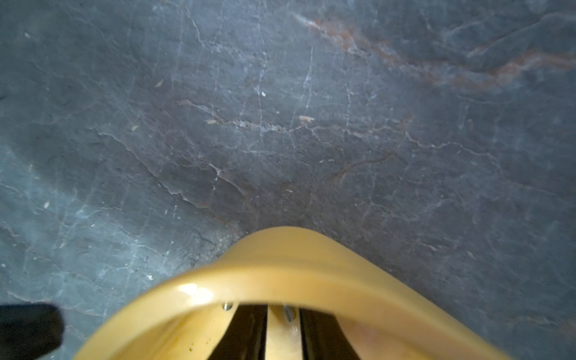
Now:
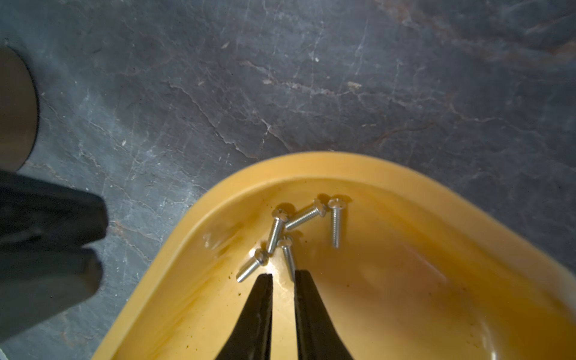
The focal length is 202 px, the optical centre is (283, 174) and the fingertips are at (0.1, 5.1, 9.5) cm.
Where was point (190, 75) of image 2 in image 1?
[121, 119]
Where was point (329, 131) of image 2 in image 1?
[286, 170]
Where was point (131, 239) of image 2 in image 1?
[67, 319]
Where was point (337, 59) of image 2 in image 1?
[285, 92]
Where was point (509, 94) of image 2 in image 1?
[460, 118]
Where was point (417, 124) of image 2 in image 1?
[375, 156]
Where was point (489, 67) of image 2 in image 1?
[438, 92]
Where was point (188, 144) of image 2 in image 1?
[127, 199]
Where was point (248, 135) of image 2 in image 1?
[196, 182]
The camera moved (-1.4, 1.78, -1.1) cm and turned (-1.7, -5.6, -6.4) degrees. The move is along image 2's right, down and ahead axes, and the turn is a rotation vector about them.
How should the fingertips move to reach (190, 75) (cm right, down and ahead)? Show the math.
Same point in image 1: (121, 119)
Lens distortion: small
With the camera's turn undone = (121, 119) rotated by (1.7, 5.6, 6.4) degrees = (157, 101)
Disparity in x = 157 - 190 = -33 px
Pixels from centre = 157 - 283 = -126 px
Depth = (focal length * move right - pixels from centre * move ahead) / disparity = (202 * (-1.4) - (-126) * (-1.1)) / (-33) = (-282.8 - 138.6) / (-33) = -421.4 / (-33) = 12.8 cm
Right of the camera: about -5.9 cm
Down from the camera: about -5.8 cm
Offset = (right, down, depth) - fingertips = (-5.9, -5.8, 12.8) - (0.1, 5.1, 9.5) = (-6.0, -10.9, 3.3) cm
Is that point where the fingertips would close? no
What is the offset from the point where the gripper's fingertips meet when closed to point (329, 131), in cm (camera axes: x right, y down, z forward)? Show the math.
Same point in image 1: (286, 170)
Lens distortion: small
With the camera's turn undone = (286, 170) rotated by (1.7, 5.6, 6.4) degrees = (307, 165)
Disparity in y = 165 - 131 = 34 px
Pixels from centre = 165 - 174 = -9 px
Depth = (focal length * move down - pixels from centre * move ahead) / disparity = (202 * 1.78 - (-9) * (-1.1)) / 34 = (359.56 - 9.9) / 34 = 349.66 / 34 = 10.3 cm
Right of the camera: about 2.4 cm
Down from the camera: about -2.0 cm
Offset = (right, down, depth) - fingertips = (2.4, -2.0, 10.3) - (0.1, 5.1, 9.5) = (2.3, -7.1, 0.8) cm
Is that point where the fingertips would close? no
